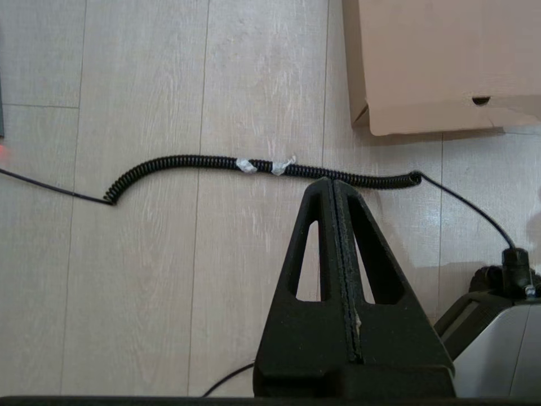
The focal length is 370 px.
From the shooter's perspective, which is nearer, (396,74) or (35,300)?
(396,74)

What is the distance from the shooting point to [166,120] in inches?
25.92

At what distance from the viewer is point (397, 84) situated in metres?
0.489

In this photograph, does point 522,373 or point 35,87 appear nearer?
point 522,373

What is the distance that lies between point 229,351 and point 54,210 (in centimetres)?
39.0

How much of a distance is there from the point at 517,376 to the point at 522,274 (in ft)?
0.353

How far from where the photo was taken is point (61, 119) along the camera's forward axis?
26.33 inches

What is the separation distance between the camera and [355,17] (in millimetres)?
531

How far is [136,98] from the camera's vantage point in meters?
0.662

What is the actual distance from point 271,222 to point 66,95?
422 millimetres

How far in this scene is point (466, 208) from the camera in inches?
24.38

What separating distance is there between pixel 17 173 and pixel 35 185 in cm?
3.6

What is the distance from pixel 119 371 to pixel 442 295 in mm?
580

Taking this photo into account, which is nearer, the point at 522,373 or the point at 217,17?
the point at 522,373

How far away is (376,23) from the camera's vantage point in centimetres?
49.2

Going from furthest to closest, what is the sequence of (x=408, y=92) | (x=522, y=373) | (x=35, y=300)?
(x=35, y=300) > (x=408, y=92) > (x=522, y=373)

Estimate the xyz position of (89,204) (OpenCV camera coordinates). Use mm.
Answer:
(-314, 3, 663)

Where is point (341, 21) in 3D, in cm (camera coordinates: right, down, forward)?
(12.7, -32.2, 64.3)

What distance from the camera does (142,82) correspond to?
0.661 m

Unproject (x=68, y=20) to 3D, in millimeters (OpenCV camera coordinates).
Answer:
(-349, -317, 665)

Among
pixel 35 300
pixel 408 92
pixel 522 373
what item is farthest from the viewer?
pixel 35 300

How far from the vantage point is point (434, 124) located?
0.486 m

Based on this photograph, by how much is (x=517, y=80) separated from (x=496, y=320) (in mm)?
327
